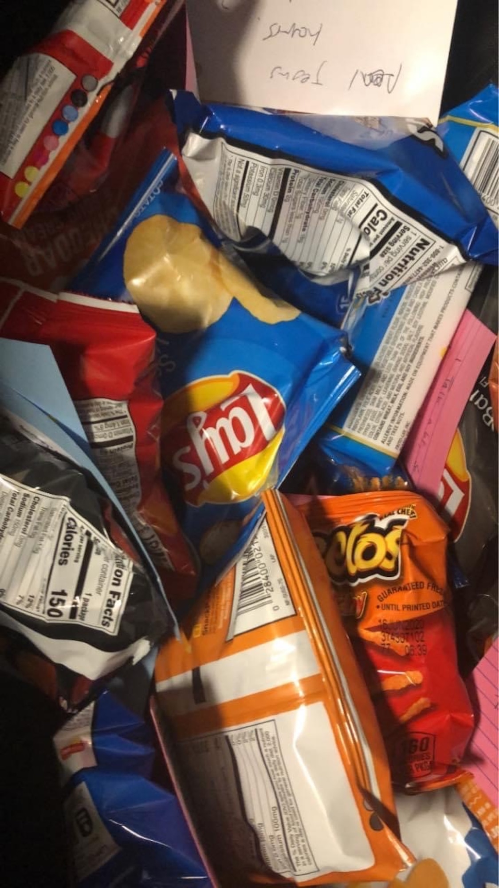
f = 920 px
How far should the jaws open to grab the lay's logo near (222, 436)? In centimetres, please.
That'd be about 6.3 centimetres.
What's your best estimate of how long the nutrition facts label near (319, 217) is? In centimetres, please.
Best guess, 12.3 centimetres.
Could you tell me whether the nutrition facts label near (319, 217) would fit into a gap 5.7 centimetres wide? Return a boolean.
true
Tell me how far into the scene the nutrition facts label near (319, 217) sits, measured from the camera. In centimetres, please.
The nutrition facts label near (319, 217) sits about 39.9 centimetres away.
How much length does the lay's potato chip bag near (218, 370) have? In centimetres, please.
It's about 16.2 centimetres long.
